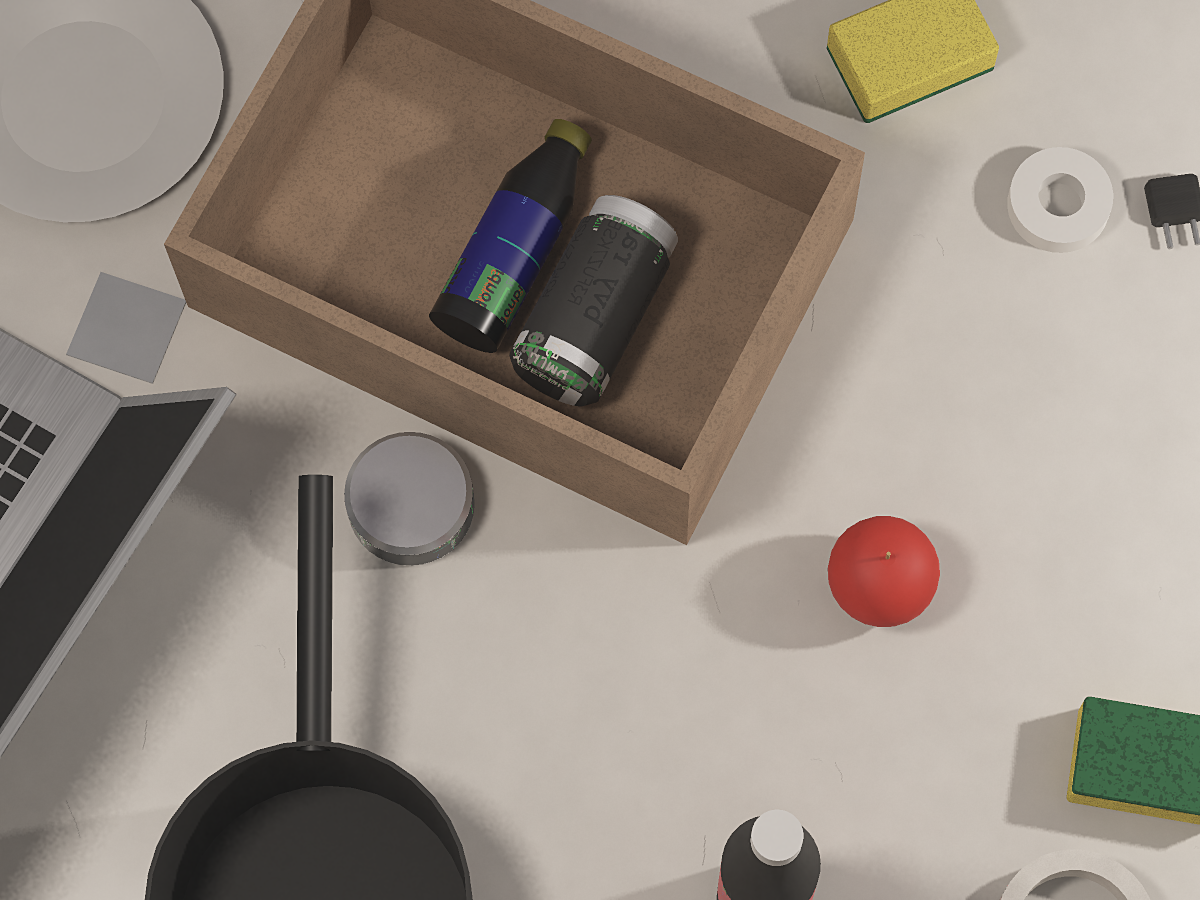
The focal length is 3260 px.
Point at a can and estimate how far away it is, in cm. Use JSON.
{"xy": [409, 498], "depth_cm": 214.9}
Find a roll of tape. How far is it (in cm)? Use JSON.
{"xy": [1071, 175], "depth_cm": 223.0}
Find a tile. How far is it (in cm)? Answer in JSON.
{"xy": [126, 327], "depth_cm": 222.2}
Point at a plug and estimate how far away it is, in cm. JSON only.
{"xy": [1174, 203], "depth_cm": 222.5}
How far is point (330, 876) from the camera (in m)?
2.11
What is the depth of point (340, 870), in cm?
210.7
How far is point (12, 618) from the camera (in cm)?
207.6
